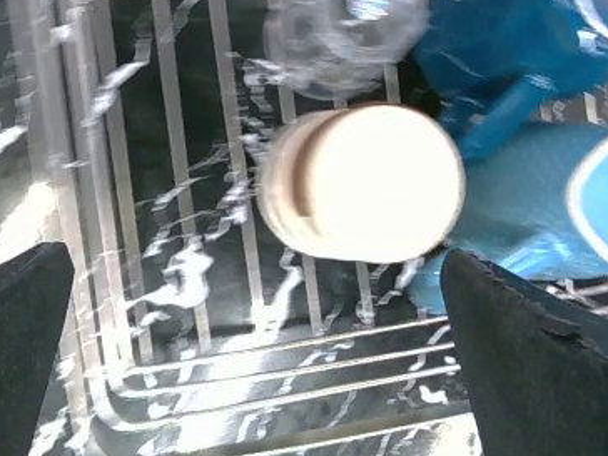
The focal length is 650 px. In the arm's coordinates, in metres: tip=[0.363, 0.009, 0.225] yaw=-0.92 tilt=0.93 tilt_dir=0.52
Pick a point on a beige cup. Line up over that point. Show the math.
Beige cup: pixel (364, 182)
Spot straight below the gripper: (194, 238)
Offset right in the image ≈ 0.061 m
Offset up in the image ≈ 0.026 m
Image right, in the arm's axes = (cos(yaw), sin(yaw)) = (cos(-0.92), sin(-0.92)) = (0.606, -0.796)
Image up, in the arm's axes = (-sin(yaw), cos(yaw)) = (0.796, 0.606)
Move = offset right × image right + offset up × image up = 0.061 × (0.606, -0.796) + 0.026 × (0.796, 0.606) = (0.058, -0.033) m
Goal = tip + move = (0.363, 0.009) + (0.058, -0.033) = (0.421, -0.024) m
Length of the move = √(0.058² + (-0.033)²) = 0.067 m
Already lined up (within 0.02 m)? 0.067 ≥ 0.02, so no
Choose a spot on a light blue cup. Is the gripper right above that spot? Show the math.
Light blue cup: pixel (572, 199)
Spot straight below the gripper: (194, 238)
Offset right in the image ≈ 0.140 m
Offset up in the image ≈ 0.020 m
Image right, in the arm's axes = (cos(yaw), sin(yaw)) = (cos(-0.92), sin(-0.92)) = (0.606, -0.796)
Image up, in the arm's axes = (-sin(yaw), cos(yaw)) = (0.796, 0.606)
Move = offset right × image right + offset up × image up = 0.140 × (0.606, -0.796) + 0.020 × (0.796, 0.606) = (0.101, -0.099) m
Goal = tip + move = (0.363, 0.009) + (0.101, -0.099) = (0.464, -0.090) m
Length of the move = √(0.101² + (-0.099)²) = 0.141 m
Lined up (within 0.02 m)? 0.141 ≥ 0.02, so no
